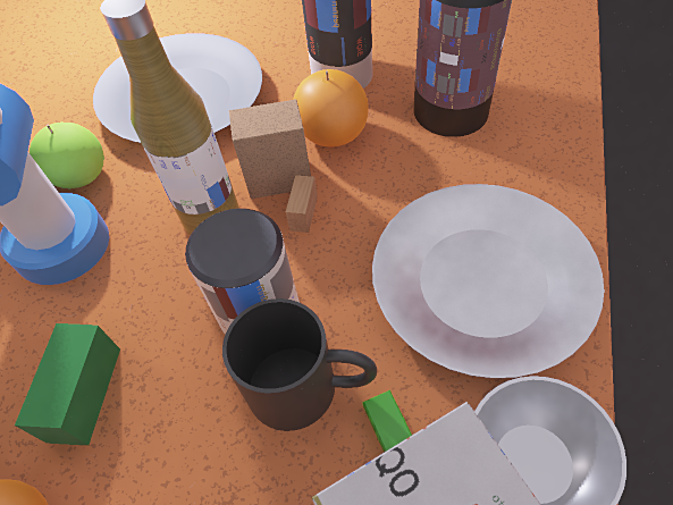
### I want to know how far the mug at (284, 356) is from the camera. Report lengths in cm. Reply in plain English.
48.8 cm.

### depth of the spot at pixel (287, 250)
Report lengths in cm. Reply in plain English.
Its depth is about 55.8 cm.

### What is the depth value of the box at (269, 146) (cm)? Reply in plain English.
Maybe 54.3 cm.

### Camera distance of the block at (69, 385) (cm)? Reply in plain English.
44.2 cm.

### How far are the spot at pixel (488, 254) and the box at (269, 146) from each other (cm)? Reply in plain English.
My estimate is 23.4 cm.

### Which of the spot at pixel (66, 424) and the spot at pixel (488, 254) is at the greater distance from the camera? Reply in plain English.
The spot at pixel (488, 254) lies farther out.

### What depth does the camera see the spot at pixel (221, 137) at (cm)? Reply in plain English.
Looks like 65.4 cm.

